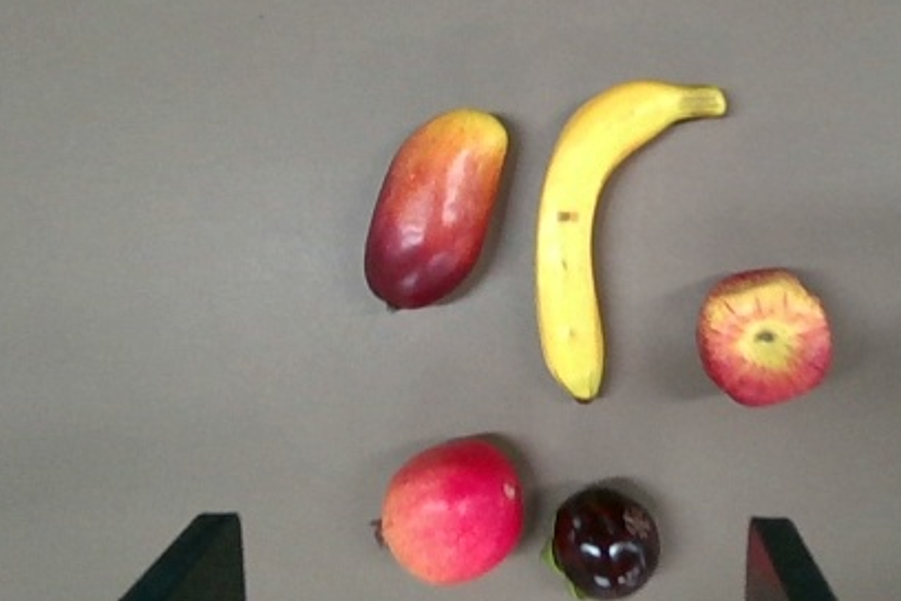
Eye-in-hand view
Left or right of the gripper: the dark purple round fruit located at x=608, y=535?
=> right
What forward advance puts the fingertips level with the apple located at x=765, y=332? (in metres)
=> 0.270 m
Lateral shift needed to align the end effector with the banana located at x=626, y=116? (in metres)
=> right by 0.053 m
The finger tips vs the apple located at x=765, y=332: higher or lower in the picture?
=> lower
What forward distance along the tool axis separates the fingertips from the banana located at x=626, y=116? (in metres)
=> 0.325 m
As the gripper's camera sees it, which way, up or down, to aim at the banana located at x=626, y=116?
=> up
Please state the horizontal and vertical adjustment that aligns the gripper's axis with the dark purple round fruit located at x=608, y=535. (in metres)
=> right by 0.042 m, down by 0.123 m
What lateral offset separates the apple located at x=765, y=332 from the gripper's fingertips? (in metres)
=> right by 0.120 m
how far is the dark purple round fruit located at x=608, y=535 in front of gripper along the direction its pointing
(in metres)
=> 0.285 m
